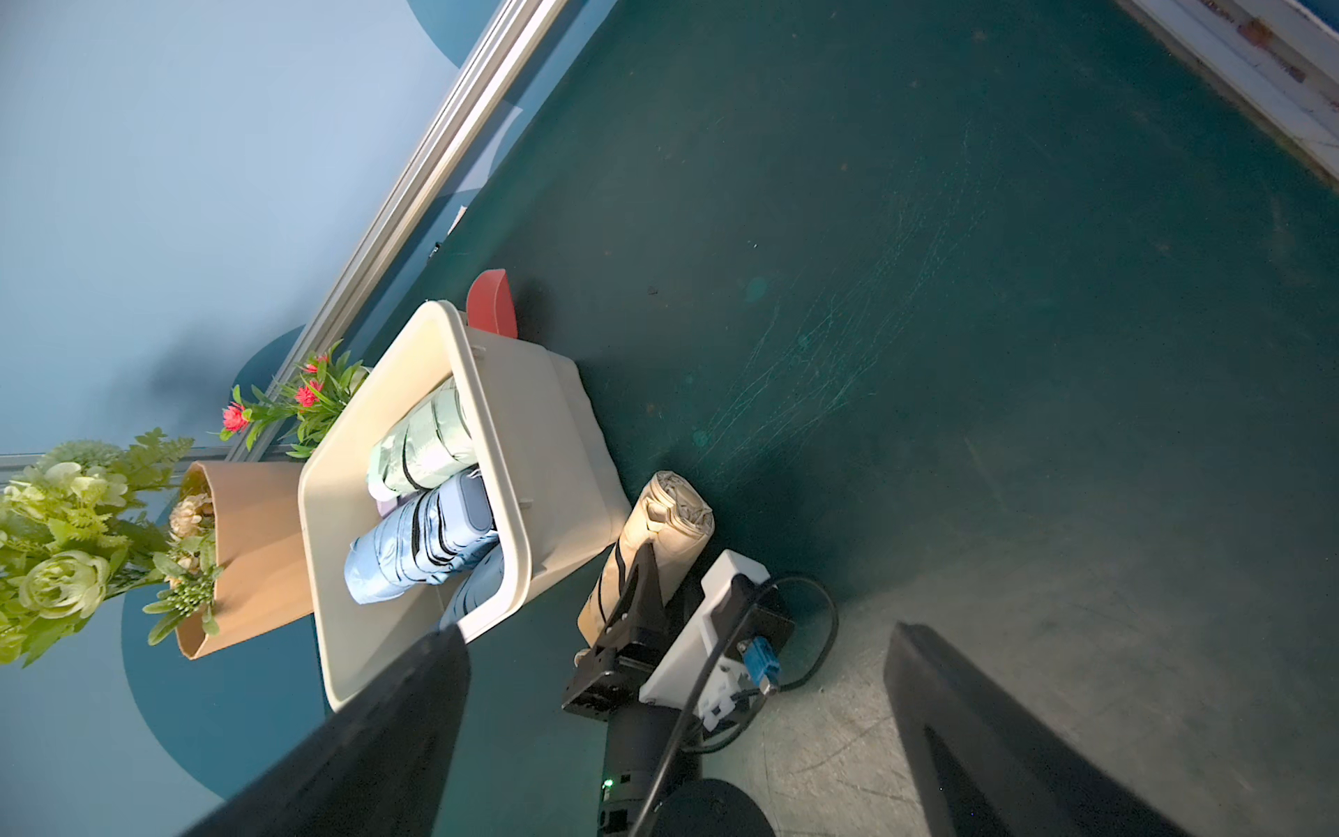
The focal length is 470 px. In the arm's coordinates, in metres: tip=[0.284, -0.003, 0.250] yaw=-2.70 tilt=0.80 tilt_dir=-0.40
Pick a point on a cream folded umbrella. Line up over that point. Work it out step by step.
Cream folded umbrella: at (669, 519)
Spot straight below the gripper: (889, 524)
Gap right in the image ≈ -0.139 m
Gap up in the image ≈ -0.005 m
Image right, in the arm's axes = (cos(yaw), sin(yaw)) = (cos(-2.70), sin(-2.70)) = (-0.904, -0.427)
Image up, in the arm's axes = (-sin(yaw), cos(yaw)) = (0.427, -0.904)
Move = gap right × image right + gap up × image up = -0.139 × (-0.904, -0.427) + (-0.005) × (0.427, -0.904) = (0.124, 0.064) m
New position = tip + move = (0.284, -0.003) + (0.124, 0.064) = (0.408, 0.061) m
Length of the move = √(0.124² + 0.064²) = 0.140 m
Lined up already (within 0.02 m)? 0.140 ≥ 0.02, so no
